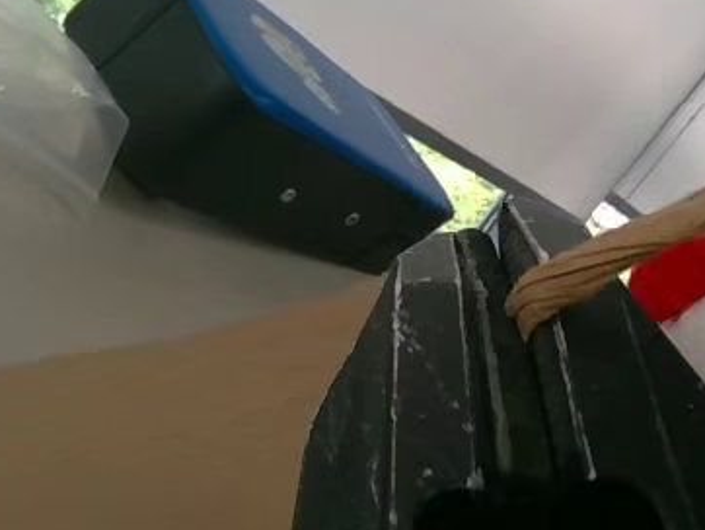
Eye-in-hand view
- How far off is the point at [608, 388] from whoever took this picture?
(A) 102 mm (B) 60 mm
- B
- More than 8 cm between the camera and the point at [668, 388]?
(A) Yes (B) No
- B
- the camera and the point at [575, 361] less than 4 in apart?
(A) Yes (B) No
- A
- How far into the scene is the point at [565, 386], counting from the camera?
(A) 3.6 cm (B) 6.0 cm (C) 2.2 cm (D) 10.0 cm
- B
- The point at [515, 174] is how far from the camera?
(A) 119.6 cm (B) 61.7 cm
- A
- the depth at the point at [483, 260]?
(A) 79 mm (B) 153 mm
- A
